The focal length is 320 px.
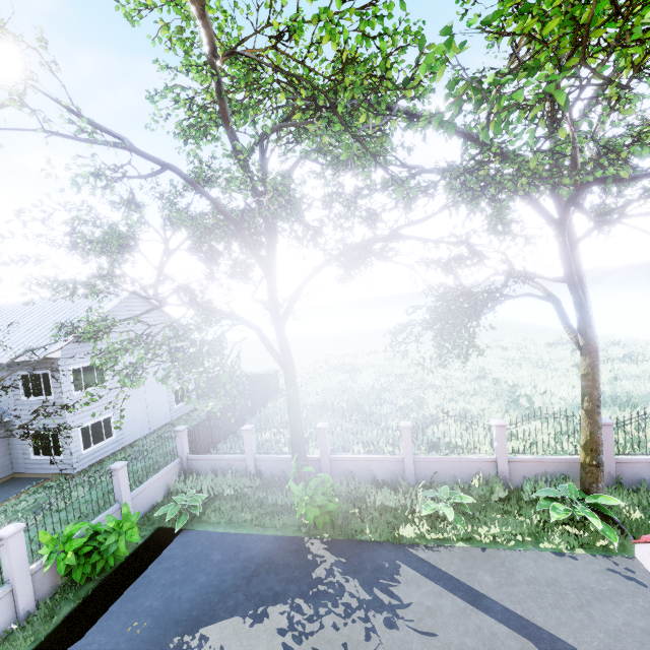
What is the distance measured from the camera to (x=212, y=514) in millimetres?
11977

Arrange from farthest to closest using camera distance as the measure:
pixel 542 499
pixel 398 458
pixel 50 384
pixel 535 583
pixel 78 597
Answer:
pixel 50 384 → pixel 398 458 → pixel 542 499 → pixel 78 597 → pixel 535 583

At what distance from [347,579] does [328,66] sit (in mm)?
12883

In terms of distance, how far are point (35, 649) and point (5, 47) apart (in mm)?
13927

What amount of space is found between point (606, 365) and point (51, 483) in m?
36.8

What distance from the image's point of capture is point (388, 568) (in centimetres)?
897

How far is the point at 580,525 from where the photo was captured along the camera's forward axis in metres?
9.66

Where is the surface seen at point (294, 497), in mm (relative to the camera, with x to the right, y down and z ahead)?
(-943, 5239, 9891)

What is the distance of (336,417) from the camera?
19.5 m

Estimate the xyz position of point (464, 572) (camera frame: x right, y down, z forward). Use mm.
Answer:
(3693, 6539, 8594)

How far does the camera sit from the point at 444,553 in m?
9.30

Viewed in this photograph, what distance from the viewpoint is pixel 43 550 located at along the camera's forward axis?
28.5 ft

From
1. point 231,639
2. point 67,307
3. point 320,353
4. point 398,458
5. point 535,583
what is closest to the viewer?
point 231,639

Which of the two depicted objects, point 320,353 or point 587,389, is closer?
point 587,389

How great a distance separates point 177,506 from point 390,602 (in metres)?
8.03

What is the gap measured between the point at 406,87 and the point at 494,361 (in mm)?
32188

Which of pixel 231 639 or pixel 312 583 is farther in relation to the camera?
pixel 312 583

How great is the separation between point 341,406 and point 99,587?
44.7 ft

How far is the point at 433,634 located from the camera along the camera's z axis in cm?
711

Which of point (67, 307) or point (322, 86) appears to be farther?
point (67, 307)

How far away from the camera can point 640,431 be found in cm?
1404

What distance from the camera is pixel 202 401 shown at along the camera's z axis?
89.6ft

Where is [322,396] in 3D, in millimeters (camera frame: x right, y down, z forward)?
(-192, 5422, 24609)
